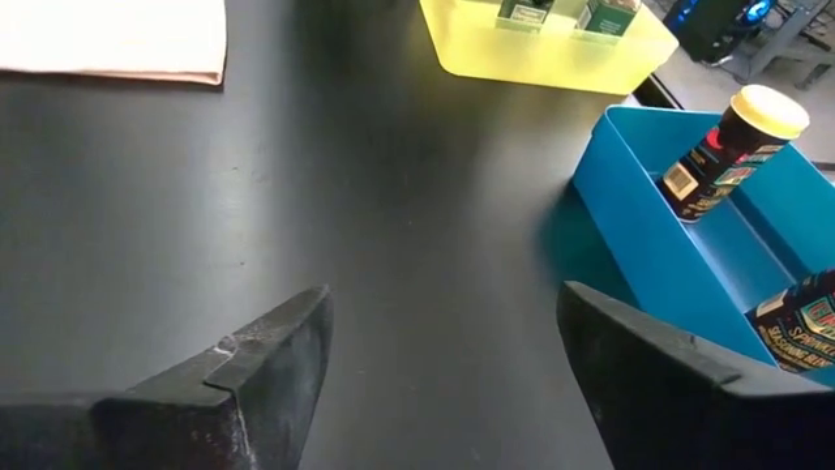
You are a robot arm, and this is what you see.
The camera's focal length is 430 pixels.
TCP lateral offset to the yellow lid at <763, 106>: right by 23.4 cm
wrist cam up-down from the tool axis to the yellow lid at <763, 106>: up by 3.5 cm
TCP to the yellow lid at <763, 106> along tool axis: 21.5 cm
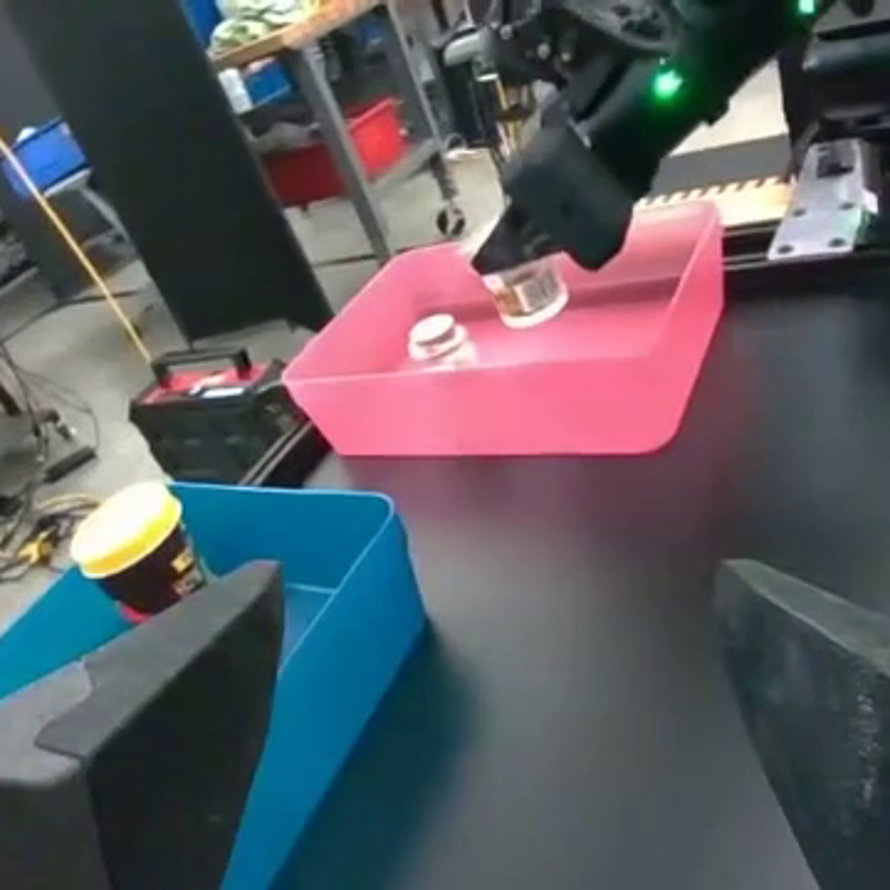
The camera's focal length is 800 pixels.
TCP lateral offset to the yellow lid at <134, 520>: left by 13.8 cm
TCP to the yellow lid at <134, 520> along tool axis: 21.8 cm
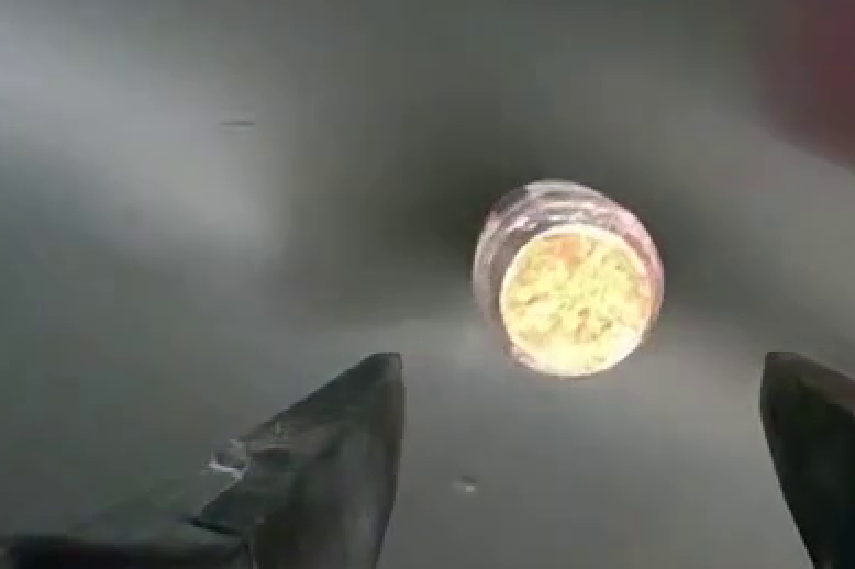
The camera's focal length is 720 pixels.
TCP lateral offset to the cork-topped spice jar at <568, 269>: left by 0.4 cm
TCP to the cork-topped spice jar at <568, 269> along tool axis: 3.7 cm
